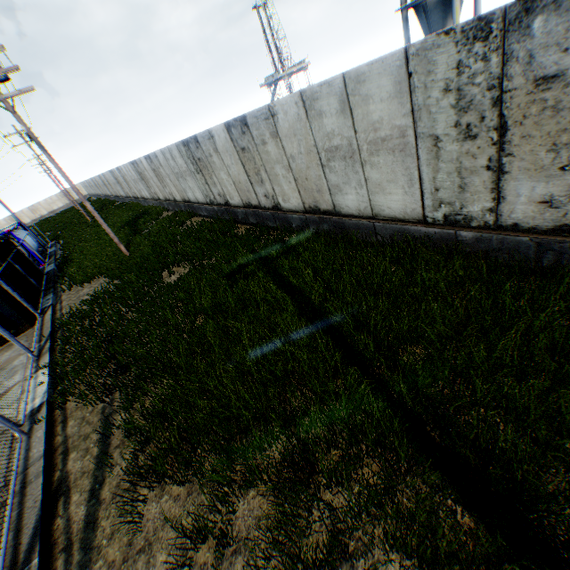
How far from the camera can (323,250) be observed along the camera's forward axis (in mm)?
7430

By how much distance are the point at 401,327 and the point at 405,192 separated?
2795mm

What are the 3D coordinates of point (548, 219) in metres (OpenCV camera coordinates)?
(3.88, -0.96, 4.20)

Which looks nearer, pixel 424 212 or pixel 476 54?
pixel 476 54

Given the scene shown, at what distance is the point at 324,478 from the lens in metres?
3.40

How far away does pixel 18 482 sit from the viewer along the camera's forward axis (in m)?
5.23

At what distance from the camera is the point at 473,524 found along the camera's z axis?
2.68 meters

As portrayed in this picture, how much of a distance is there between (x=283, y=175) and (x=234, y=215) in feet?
15.7

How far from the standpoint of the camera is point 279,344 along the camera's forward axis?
518cm

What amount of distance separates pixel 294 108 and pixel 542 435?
275 inches

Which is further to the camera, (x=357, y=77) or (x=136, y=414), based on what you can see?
(x=136, y=414)

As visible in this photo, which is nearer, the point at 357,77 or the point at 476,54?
the point at 476,54

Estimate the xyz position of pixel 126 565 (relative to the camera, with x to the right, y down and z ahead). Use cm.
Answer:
(-205, 362, 367)

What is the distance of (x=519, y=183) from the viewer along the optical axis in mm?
4184

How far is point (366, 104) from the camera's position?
5.16 meters

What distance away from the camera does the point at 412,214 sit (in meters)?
5.84

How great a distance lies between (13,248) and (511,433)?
22.9 metres

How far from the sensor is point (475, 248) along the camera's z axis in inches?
207

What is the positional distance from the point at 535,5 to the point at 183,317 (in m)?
7.82

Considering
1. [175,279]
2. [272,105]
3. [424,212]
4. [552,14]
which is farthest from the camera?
[175,279]

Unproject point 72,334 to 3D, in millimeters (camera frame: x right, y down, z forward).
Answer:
(-6795, 1581, 9117)

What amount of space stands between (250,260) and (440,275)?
17.1 ft

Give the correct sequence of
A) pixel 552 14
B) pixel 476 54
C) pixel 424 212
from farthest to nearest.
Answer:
pixel 424 212 > pixel 476 54 > pixel 552 14
